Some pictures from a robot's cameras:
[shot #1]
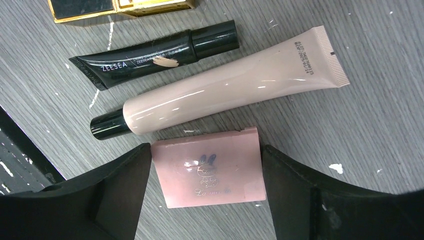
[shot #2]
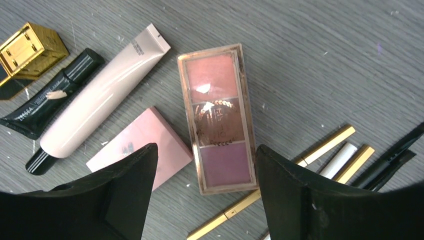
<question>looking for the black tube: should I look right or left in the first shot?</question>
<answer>left</answer>
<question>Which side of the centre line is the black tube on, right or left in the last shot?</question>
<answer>left</answer>
